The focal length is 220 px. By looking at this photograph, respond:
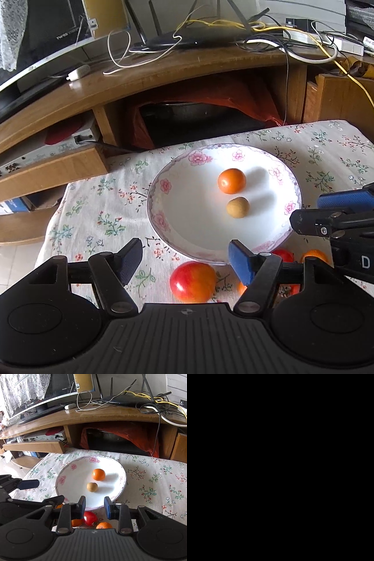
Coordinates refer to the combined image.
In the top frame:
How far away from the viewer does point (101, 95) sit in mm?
282

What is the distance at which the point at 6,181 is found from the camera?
332 mm

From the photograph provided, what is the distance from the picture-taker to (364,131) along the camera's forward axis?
36.5 centimetres

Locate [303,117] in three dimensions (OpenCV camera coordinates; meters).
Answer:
(0.289, -0.176, 0.462)

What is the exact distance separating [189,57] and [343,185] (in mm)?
322

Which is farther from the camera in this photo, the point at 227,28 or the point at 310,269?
the point at 227,28

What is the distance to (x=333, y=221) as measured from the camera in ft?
0.32

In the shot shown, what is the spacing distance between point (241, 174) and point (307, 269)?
0.642 ft

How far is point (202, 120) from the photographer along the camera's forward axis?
17.71 inches

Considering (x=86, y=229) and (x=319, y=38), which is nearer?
(x=86, y=229)

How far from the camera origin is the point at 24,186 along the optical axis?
347mm

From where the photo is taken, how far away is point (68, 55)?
54.1 centimetres

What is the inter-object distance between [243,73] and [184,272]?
536mm

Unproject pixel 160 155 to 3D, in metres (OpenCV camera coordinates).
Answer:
(-0.047, -0.056, 0.368)

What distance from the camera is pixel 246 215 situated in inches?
9.75

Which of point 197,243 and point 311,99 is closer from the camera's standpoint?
point 197,243

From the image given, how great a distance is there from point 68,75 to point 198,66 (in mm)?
336
